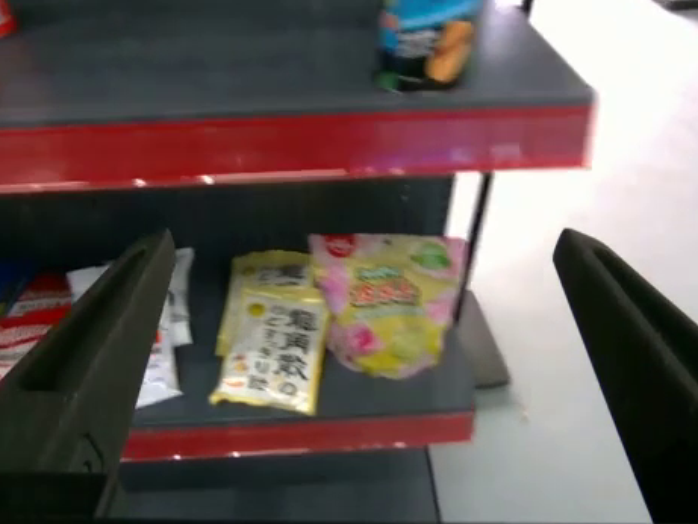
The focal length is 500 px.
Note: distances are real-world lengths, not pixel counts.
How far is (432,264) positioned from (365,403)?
0.208 meters

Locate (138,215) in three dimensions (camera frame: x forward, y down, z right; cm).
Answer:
(74.6, -7.0, -31.9)

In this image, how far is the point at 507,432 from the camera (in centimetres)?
121.5

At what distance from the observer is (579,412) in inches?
49.68

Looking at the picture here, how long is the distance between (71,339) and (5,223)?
80.3 centimetres

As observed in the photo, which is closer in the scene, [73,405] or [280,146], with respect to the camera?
[73,405]

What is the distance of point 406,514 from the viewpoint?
94.0 cm

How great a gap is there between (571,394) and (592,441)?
12.4 cm

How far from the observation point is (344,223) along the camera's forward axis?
0.800 meters

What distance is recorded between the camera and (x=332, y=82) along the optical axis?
1.117 ft

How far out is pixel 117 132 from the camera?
12.00 inches

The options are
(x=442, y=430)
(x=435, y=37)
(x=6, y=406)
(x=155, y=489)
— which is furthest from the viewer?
(x=155, y=489)

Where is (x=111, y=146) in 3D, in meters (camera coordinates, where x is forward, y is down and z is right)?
(0.307, -0.073, -0.149)

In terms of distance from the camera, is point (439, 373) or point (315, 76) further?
point (439, 373)

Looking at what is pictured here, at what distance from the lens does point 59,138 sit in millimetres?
303

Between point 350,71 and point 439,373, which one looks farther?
point 439,373

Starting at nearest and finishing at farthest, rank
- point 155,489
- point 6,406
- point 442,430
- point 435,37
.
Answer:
point 6,406
point 435,37
point 442,430
point 155,489

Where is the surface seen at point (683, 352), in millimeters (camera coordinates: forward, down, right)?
(93, 16, 61)

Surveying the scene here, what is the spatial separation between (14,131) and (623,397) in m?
0.346

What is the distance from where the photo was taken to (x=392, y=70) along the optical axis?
31.7 cm

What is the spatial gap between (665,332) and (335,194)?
67.5cm

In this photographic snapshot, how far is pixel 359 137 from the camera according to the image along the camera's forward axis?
12.52 inches

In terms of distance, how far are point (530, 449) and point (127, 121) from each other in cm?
117.6
